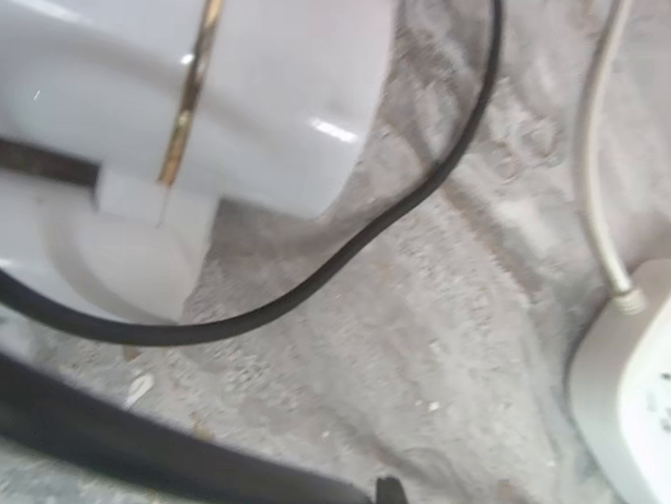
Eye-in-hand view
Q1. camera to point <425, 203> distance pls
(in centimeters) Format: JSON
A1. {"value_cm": 18.6}

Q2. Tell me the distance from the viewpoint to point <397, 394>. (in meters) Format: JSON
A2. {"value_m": 0.184}

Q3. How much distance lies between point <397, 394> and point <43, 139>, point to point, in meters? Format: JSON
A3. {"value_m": 0.137}

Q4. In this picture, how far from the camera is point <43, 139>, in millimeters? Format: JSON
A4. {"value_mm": 106}

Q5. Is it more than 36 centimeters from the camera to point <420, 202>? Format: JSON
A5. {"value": false}

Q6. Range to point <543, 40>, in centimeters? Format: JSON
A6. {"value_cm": 20.6}

